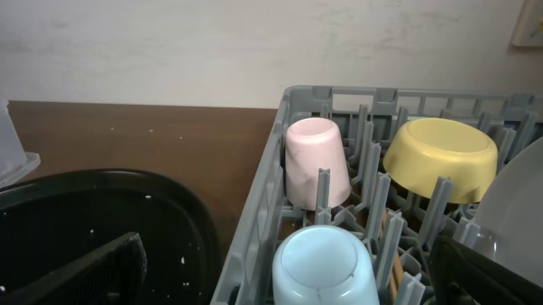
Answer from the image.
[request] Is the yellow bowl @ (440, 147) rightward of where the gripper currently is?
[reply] Yes.
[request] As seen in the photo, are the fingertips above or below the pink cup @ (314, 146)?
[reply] Below.
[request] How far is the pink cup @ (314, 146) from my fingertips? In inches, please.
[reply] 8.2 in.
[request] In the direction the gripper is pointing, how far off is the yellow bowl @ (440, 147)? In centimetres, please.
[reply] 19.5 cm.
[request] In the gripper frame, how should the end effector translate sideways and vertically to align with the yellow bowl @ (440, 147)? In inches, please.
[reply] Right by 6.2 in; down by 2.2 in.
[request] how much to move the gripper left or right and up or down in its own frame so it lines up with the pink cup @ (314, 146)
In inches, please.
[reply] Right by 1.2 in; down by 2.2 in.
